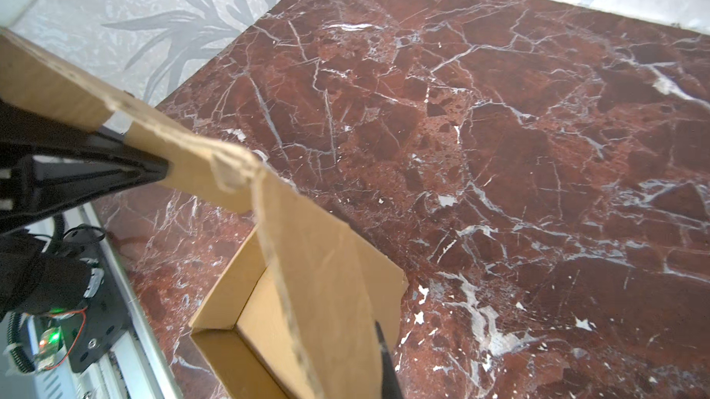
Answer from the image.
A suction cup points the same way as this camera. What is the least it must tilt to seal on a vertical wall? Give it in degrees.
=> 63
